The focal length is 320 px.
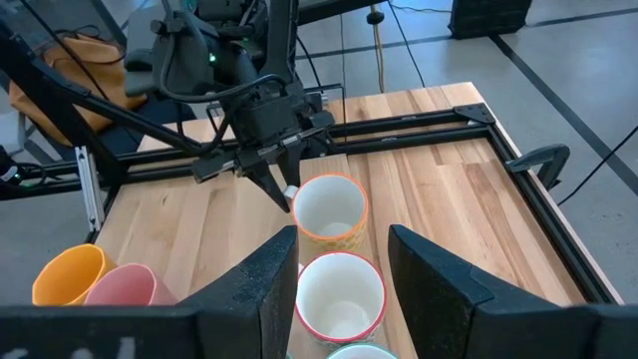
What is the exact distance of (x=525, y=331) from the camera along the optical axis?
46mm

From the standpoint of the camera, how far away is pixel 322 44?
2.60 meters

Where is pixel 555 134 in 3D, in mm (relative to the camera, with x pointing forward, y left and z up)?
(1698, -1278, 251)

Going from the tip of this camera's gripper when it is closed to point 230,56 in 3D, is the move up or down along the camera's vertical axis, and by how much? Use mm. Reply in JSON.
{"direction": "up", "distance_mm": 148}

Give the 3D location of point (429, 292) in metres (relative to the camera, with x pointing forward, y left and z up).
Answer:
(0.076, -0.027, -0.026)

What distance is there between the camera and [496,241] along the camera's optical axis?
0.47 m

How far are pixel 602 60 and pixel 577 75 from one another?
25.0cm

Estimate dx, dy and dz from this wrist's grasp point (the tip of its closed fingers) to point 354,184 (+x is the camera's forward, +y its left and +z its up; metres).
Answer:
(0.258, -0.034, 0.014)

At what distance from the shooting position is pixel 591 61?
206.8 cm

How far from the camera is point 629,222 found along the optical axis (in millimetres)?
1331

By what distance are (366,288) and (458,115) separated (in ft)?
1.47

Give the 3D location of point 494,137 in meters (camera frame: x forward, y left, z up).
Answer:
(0.581, -0.326, 0.080)

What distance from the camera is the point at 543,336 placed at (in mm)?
43

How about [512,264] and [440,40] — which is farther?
[440,40]

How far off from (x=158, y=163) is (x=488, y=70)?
7.266 ft

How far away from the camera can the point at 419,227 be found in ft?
1.63

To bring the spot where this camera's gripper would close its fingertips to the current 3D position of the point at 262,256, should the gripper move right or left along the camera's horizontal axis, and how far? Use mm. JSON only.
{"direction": "left", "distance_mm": 24}

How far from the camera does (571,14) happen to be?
2487 millimetres

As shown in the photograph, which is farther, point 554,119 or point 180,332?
point 554,119

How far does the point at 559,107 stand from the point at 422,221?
73.89 inches

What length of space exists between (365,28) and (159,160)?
2502mm

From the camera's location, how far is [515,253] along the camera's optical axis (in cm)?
45.1

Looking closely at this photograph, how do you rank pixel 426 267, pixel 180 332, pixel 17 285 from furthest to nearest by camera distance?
pixel 17 285 → pixel 426 267 → pixel 180 332

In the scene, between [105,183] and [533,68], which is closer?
[105,183]

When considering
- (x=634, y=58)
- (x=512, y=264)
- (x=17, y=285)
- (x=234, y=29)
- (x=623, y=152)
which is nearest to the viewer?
(x=234, y=29)

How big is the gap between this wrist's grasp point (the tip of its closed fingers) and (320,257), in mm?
217

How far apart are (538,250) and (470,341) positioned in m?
0.49
